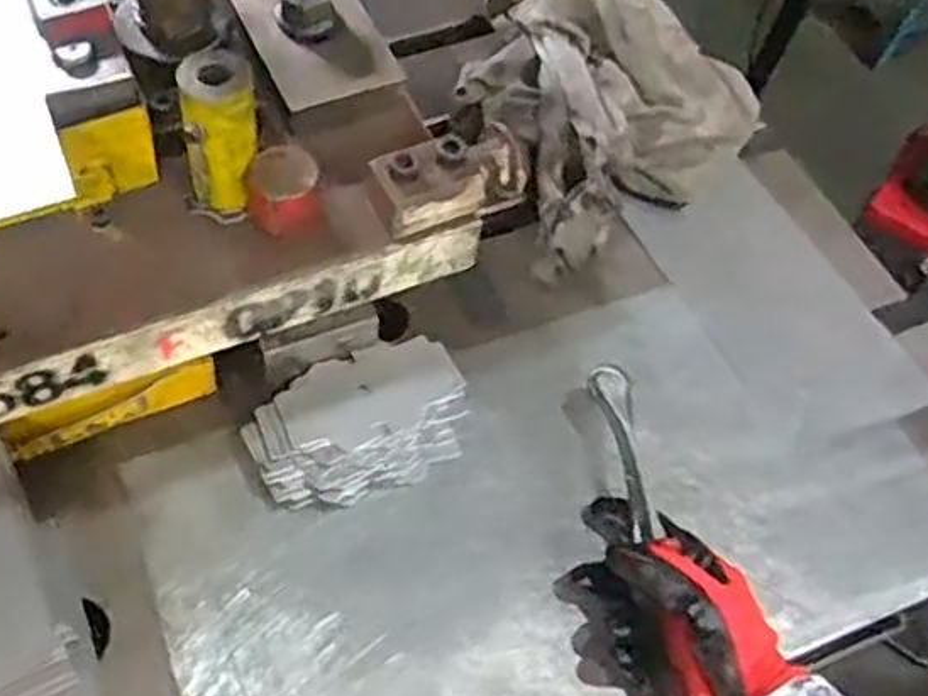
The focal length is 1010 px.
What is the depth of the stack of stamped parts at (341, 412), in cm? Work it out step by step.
Endpoints: (251, 464), (466, 385)
True size ≈ 14.6 cm
Apparent size = sqrt((466 - 251)^2 + (464 - 385)^2) = 229 px
Depth = focal length * true size / apparent size = 1010 * 14.6 / 229 = 64.4 cm
